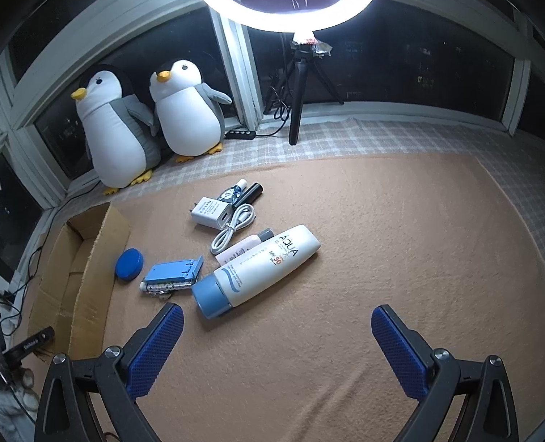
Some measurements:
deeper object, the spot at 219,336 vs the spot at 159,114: the spot at 159,114
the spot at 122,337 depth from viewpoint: 21 cm
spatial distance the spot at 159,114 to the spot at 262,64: 23 cm
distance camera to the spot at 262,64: 38 cm
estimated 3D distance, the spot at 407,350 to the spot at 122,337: 30 cm
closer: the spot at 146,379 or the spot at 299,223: the spot at 146,379
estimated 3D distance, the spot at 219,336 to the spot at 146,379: 15 cm
